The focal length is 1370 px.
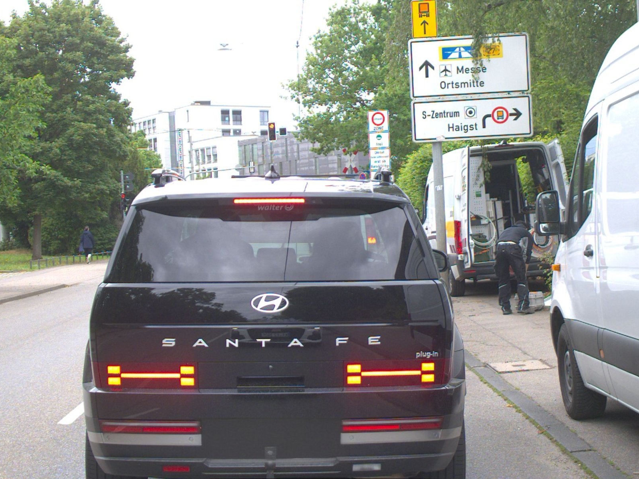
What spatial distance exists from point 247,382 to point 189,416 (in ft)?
0.97

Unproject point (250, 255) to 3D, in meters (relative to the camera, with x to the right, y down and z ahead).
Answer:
(-0.40, 0.09, 8.00)

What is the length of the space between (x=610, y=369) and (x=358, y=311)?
298 cm

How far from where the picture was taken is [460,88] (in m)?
22.9

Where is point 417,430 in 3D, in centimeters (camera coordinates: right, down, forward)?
(44, 85, 613)

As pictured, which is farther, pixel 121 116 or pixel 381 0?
pixel 381 0

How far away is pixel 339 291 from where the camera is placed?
6.01m

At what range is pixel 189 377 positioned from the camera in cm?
603

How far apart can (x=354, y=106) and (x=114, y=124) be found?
35.9 ft

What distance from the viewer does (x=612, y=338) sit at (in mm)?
8342

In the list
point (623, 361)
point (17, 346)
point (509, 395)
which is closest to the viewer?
point (623, 361)

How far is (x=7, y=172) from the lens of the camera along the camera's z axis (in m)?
36.7

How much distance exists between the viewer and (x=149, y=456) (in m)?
6.02

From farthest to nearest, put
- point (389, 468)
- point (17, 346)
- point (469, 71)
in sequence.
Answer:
point (469, 71) → point (17, 346) → point (389, 468)

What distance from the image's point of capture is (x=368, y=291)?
20.0ft

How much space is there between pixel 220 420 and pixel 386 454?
751 mm

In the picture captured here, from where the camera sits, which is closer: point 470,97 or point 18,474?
point 18,474

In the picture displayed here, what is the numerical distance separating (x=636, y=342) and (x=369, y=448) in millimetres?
2328

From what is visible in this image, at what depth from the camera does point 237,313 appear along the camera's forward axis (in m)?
6.02

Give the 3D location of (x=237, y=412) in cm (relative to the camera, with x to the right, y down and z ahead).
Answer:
(-36, 75, 601)

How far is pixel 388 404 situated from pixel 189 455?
905 millimetres

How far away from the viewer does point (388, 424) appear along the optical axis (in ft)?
19.8

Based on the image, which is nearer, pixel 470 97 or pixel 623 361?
pixel 623 361
